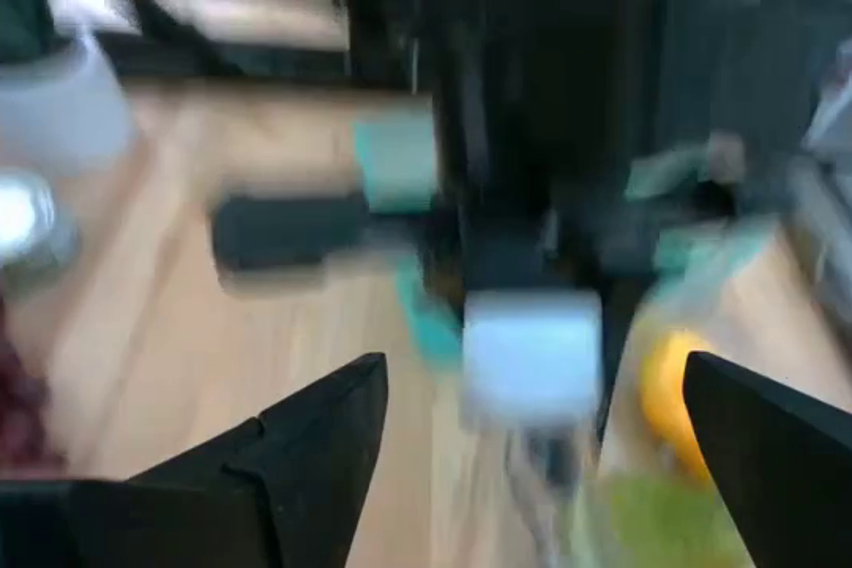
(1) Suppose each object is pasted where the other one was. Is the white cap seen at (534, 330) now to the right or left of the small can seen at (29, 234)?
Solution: Left.
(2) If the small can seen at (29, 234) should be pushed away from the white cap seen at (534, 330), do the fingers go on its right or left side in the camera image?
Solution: Right.
